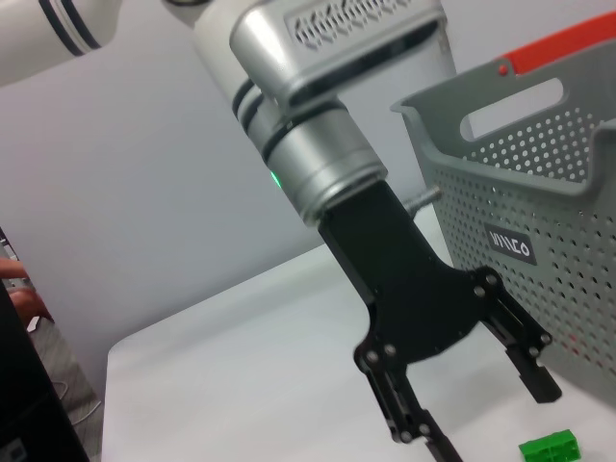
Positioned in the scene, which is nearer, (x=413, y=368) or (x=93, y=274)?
(x=413, y=368)

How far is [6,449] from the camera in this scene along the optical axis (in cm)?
67.6

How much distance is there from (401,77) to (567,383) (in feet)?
1.851

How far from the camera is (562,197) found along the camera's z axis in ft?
1.000

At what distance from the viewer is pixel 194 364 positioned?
65.1 centimetres

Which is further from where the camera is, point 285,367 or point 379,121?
point 379,121

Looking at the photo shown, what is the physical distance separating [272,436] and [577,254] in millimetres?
280

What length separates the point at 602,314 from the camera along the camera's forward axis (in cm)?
33.1

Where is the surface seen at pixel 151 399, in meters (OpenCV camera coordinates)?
(-0.170, 0.174, 0.615)

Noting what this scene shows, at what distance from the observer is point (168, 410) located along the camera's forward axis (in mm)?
579

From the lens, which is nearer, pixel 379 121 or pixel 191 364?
pixel 191 364

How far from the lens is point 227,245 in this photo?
33.67 inches

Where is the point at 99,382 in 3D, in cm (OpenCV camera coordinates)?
(-30.6, 21.3, 84.0)

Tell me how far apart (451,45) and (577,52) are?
303 millimetres

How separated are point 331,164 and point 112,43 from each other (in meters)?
0.555

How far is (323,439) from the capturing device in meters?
0.448

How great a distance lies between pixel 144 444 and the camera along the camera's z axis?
0.541 meters

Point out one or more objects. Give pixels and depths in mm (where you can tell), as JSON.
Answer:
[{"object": "block", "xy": [551, 448]}, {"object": "bin", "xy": [540, 192], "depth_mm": 319}]
